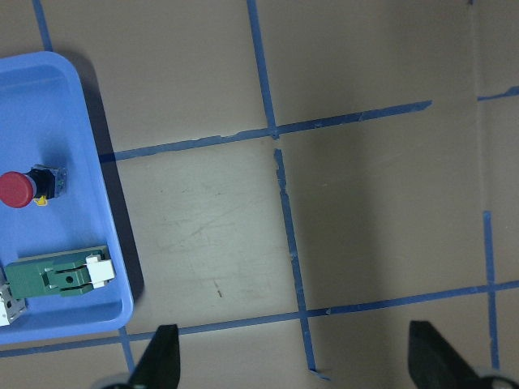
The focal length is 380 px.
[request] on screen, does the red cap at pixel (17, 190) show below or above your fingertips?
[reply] above
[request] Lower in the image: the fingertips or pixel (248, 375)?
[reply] pixel (248, 375)
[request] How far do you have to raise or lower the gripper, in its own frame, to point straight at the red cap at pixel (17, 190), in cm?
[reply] 3.7 cm up
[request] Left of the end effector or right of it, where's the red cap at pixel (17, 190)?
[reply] left
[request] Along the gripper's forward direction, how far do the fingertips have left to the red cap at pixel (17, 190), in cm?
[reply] 23.0 cm
